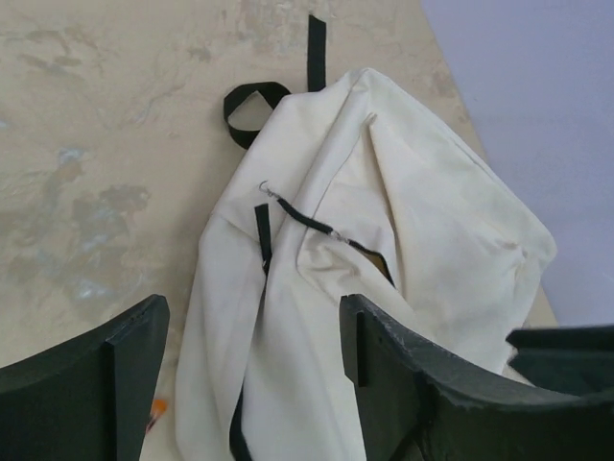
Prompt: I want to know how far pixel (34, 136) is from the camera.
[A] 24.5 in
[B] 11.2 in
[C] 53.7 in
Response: [B]

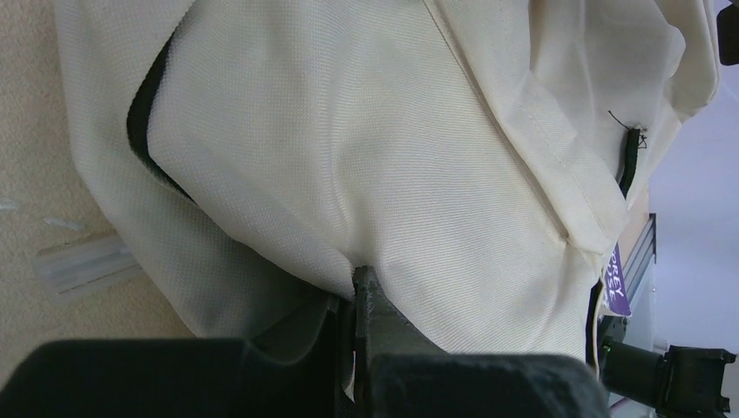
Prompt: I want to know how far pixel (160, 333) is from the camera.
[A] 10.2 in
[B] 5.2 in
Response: [B]

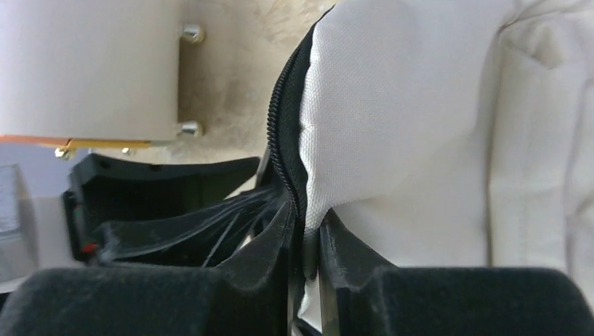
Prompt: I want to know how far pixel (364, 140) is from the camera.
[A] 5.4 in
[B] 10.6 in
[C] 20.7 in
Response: [A]

